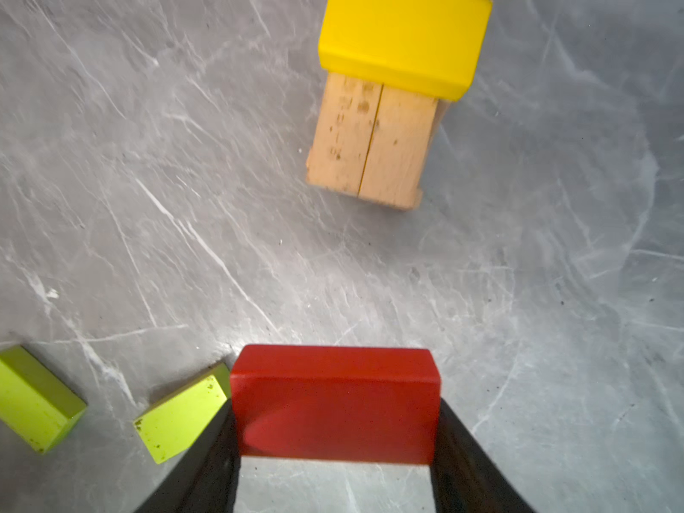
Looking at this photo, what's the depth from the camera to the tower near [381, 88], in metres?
0.119 m
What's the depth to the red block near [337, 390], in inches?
3.3 in
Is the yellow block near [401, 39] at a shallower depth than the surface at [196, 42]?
yes
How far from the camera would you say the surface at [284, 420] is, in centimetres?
8.6 cm
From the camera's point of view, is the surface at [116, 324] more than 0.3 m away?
no
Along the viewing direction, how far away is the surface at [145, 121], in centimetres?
17.1 cm
